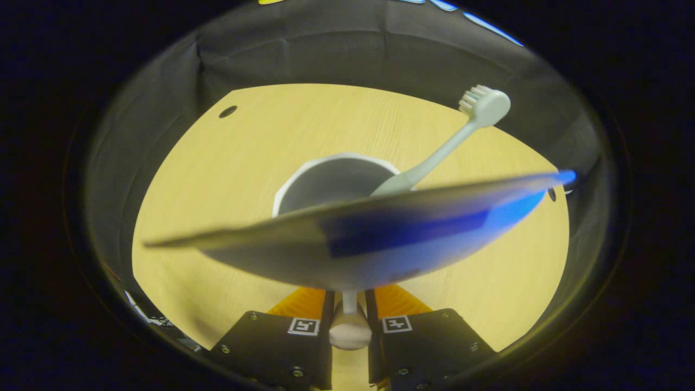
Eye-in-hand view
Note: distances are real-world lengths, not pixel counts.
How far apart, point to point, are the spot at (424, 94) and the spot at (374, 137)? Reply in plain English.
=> Around 29.9 cm.
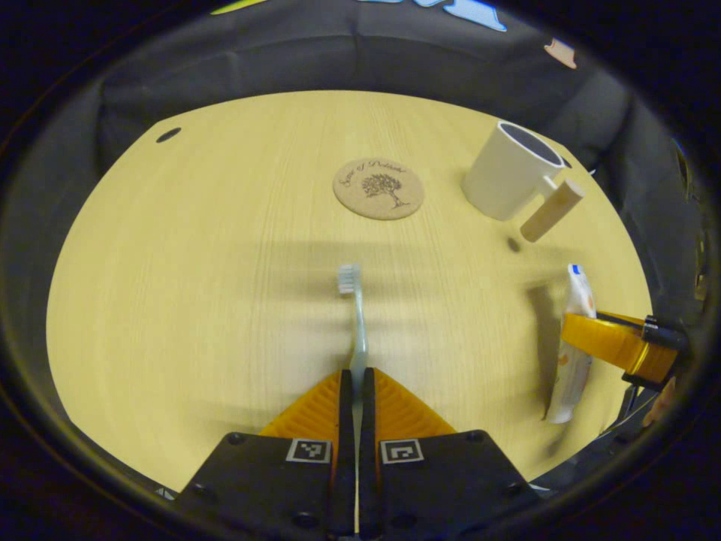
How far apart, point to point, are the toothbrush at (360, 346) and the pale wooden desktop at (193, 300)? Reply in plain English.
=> Around 14.3 cm.
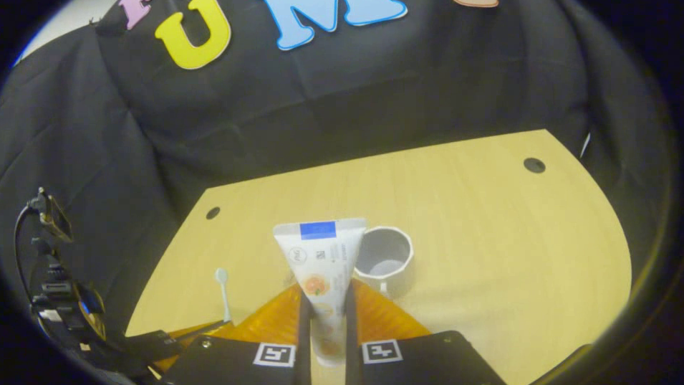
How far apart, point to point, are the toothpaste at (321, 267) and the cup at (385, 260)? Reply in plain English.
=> Around 24.0 cm.
